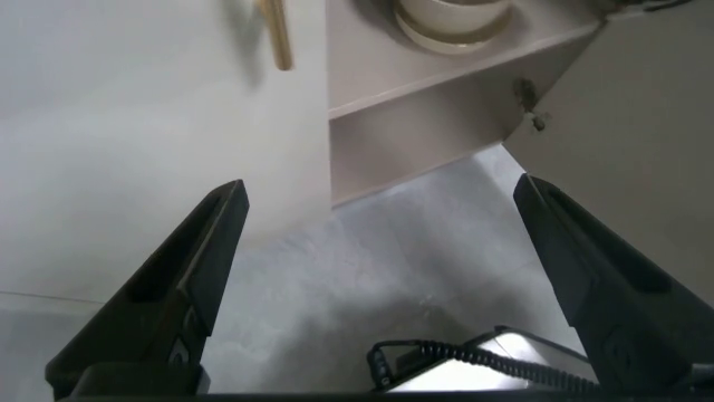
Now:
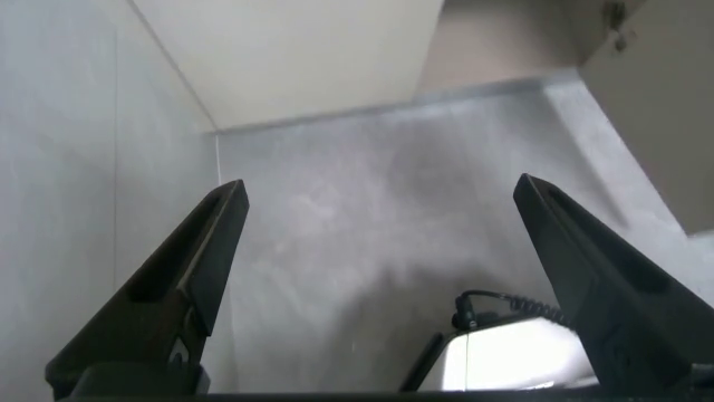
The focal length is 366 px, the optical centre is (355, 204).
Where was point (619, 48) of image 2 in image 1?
[538, 127]
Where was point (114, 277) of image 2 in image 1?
out of view
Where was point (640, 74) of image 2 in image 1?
[566, 154]
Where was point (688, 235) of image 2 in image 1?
hidden
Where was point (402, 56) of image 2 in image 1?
[300, 196]
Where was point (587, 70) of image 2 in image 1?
[511, 145]
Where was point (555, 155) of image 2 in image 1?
[497, 230]
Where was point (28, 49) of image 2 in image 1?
out of view
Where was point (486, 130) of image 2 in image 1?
[421, 215]
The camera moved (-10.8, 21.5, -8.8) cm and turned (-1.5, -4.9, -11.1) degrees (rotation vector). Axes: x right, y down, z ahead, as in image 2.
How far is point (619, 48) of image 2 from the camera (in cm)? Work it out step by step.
In image 1: (538, 127)
Lens distortion: small
With the camera's turn undone = (538, 127) rotated by (1.5, 4.9, 11.1) degrees = (593, 155)
Shift in y = 155 - 48 = 107 px
Pixels from centre = 155 - 204 = -49 px
Depth = (focal length * move down - pixels from centre * move ahead) / shift = (366 * 21.5 - (-49) * (-8.8)) / 107 = (7869 - 431.2) / 107 = 7437.8 / 107 = 69.5 cm
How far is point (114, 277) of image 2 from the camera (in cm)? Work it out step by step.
In image 1: out of view, so can't triangulate
Estimated depth ~ 37.8 cm
